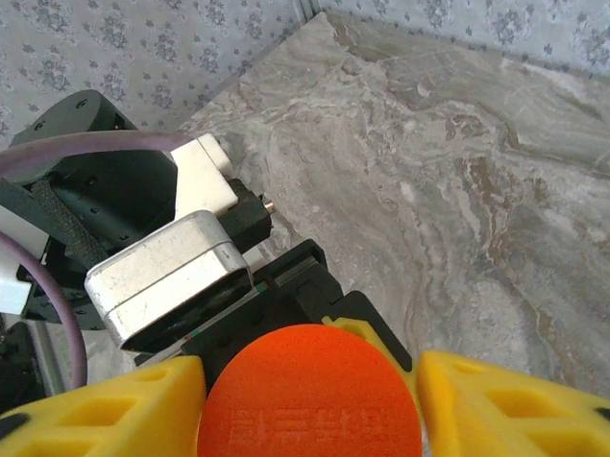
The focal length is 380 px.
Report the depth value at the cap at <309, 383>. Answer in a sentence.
The cap at <309, 383> sits 82 millimeters from the camera.
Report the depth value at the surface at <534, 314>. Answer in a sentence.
The surface at <534, 314> sits 331 millimeters from the camera.
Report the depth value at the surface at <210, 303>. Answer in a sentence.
The surface at <210, 303> sits 120 millimeters from the camera.
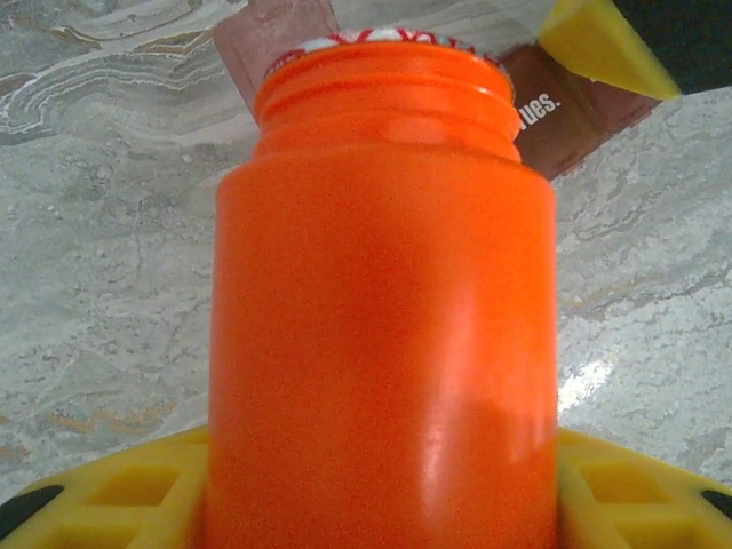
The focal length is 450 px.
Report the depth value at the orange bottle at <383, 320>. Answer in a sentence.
The orange bottle at <383, 320> sits 54 millimeters from the camera.
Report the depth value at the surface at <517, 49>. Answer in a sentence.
The surface at <517, 49> sits 135 millimeters from the camera.
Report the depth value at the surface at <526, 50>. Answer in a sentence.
The surface at <526, 50> sits 134 millimeters from the camera.
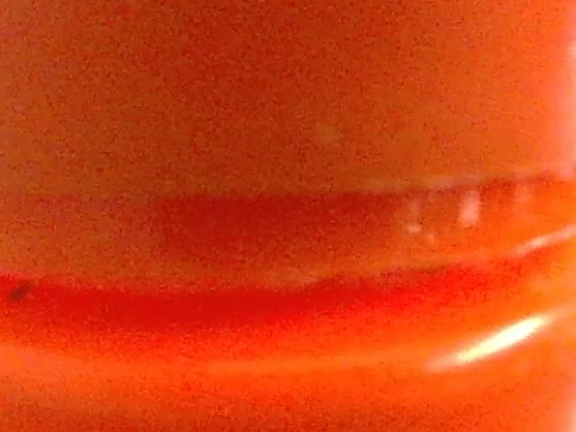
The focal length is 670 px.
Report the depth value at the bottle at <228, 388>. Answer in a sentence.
The bottle at <228, 388> sits 46 millimeters from the camera.
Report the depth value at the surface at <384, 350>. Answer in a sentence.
The surface at <384, 350> sits 50 millimeters from the camera.
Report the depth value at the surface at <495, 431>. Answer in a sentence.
The surface at <495, 431> sits 51 millimeters from the camera.
